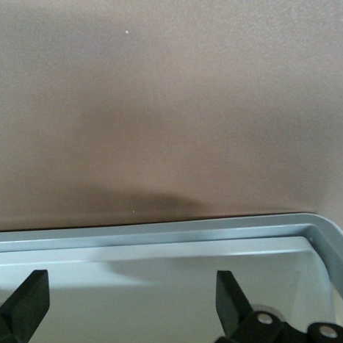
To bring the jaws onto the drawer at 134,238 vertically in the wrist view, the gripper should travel 1 inch up.
